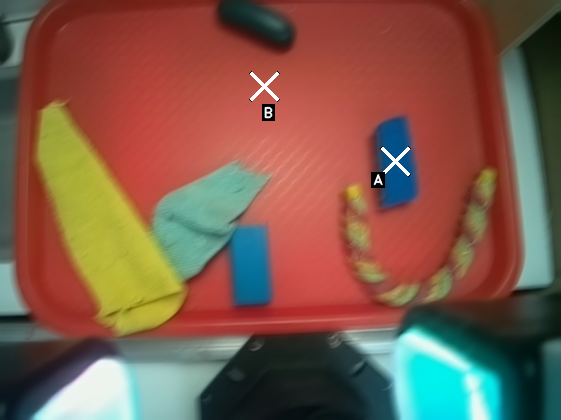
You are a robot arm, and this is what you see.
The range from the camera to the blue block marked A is 28.9 cm.
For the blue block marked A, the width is 3.1 cm.
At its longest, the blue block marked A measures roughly 7.1 cm.
